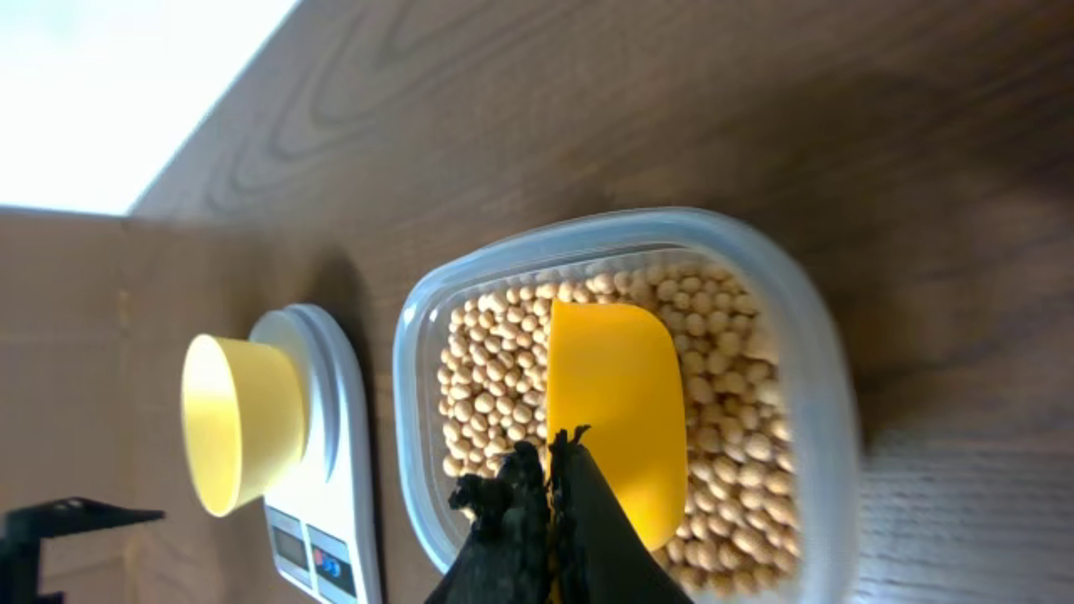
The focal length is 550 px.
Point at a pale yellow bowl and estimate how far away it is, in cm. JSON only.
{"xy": [244, 393], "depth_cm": 33.0}
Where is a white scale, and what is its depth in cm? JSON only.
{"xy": [319, 500], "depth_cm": 38.3}
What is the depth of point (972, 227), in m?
0.149
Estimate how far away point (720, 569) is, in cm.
14.9
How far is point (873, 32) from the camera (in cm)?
16.6
